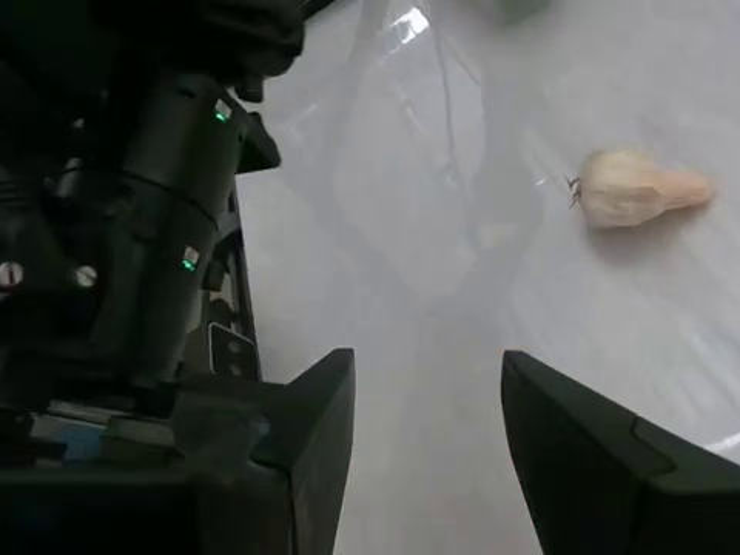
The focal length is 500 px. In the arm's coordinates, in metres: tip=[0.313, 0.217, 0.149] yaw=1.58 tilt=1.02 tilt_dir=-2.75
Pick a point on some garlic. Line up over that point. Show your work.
Garlic: pixel (626, 190)
Going straight down, the gripper lands at: (587, 478)
Offset right in the image ≈ 0.048 m
Offset up in the image ≈ 0.124 m
Image right, in the arm's axes = (cos(yaw), sin(yaw)) = (cos(1.58), sin(1.58)) = (-0.009, 1.000)
Image up, in the arm's axes = (-sin(yaw), cos(yaw)) = (-1.000, -0.009)
Move = offset right · image right + offset up · image up = 0.048 · (-0.009, 1.000) + 0.124 · (-1.000, -0.009) = (-0.124, 0.047) m
Target = tip + move = (0.313, 0.217) + (-0.124, 0.047) = (0.189, 0.264) m
Distance to move = √((-0.124)² + 0.047²) = 0.133 m
Lined up before moving (within 0.02 m)? 0.133 ≥ 0.02, so no
